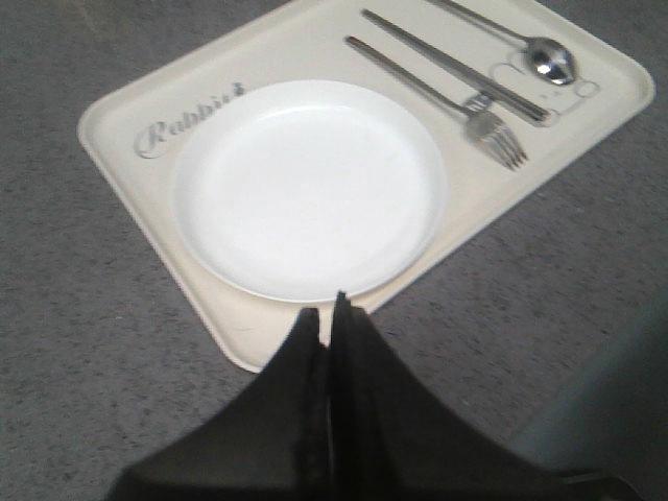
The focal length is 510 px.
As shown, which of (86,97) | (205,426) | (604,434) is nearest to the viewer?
(205,426)

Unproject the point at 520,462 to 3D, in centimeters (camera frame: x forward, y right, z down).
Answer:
(6.3, 2.3, 2.9)

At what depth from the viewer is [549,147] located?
1.229 ft

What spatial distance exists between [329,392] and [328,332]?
196 mm

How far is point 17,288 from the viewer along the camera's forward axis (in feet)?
1.098

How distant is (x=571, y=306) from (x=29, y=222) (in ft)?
1.195

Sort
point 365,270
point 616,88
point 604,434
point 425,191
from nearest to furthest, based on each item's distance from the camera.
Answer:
point 604,434, point 365,270, point 425,191, point 616,88

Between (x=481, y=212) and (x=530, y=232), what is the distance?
0.110ft

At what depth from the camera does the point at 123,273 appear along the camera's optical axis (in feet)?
1.104

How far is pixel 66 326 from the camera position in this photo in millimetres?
319

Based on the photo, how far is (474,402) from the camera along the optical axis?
28.2cm

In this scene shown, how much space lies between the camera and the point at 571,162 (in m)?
0.363

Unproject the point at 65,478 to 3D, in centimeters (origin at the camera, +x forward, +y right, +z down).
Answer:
(27.2, -14.2, 13.2)

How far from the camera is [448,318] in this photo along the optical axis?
309mm

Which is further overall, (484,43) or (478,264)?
(484,43)

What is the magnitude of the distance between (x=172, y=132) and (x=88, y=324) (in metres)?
0.160

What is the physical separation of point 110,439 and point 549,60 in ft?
1.347

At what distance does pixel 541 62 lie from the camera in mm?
418

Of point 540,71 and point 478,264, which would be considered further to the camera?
point 540,71

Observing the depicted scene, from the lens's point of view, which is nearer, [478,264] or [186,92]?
[478,264]

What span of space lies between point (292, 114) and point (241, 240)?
0.382ft

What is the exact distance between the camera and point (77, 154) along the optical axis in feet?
1.298

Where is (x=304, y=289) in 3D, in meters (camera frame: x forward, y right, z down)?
(0.318, -0.019, 0.039)
